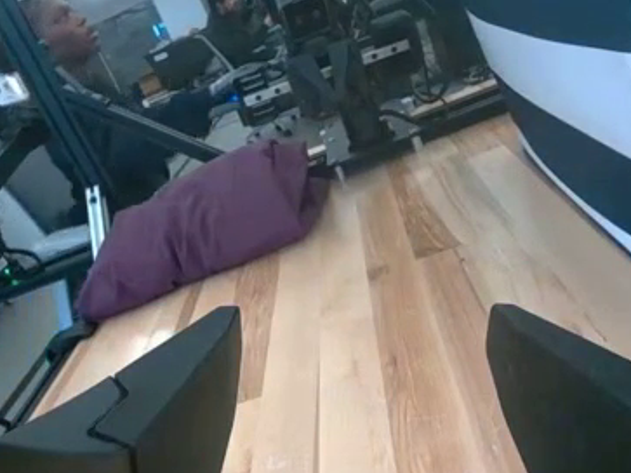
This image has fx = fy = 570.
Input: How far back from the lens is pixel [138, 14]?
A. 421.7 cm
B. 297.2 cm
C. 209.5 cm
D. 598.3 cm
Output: A
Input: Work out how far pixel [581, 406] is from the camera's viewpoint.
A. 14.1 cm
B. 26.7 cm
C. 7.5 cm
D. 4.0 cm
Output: C
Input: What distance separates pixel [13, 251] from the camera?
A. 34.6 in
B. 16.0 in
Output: A
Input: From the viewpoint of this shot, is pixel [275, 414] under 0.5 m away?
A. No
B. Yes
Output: B
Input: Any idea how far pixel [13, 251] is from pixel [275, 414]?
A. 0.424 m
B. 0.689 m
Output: B
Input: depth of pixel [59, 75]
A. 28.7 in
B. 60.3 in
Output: A
